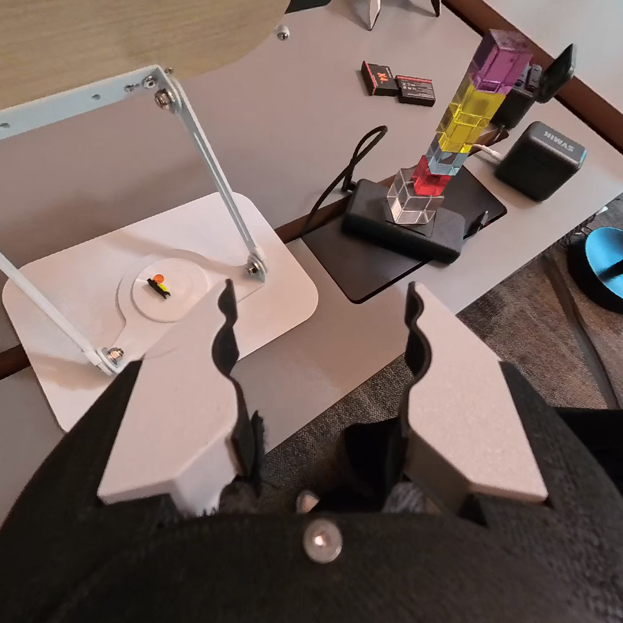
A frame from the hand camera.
Question: distance from camera to the white base plate seen at (x=273, y=306) in metres? Answer in JSON.
Answer: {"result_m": 0.306}

Question: I need the actual distance from the spot at pixel (x=91, y=372) to the white base plate seen at (x=273, y=306), not the on-screen one. (Unit: metres) Answer in JSON.
Answer: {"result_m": 0.151}

Question: Which is farther away in this picture, the black box seen at (x=379, y=217) or the spot at pixel (x=533, y=456)? Answer in JSON.
Answer: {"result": "black box seen at (x=379, y=217)"}

Question: Which of the spot at pixel (x=1, y=266) and the spot at pixel (x=91, y=372) is the camera farther from? Answer in JSON.
Answer: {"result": "spot at pixel (x=91, y=372)"}

Question: For my depth test, please say which of the spot at pixel (x=472, y=216) and the spot at pixel (x=415, y=413) is the farther object. Answer in JSON.
Answer: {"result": "spot at pixel (x=472, y=216)"}

Question: Give me the depth of the spot at pixel (x=484, y=179). (Unit: metres) Answer in JSON.
Answer: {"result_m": 0.425}

Question: Determine the distance from the black box seen at (x=379, y=217) to the spot at pixel (x=415, y=413). (Unit: metres) Answer in JSON.
Answer: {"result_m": 0.300}

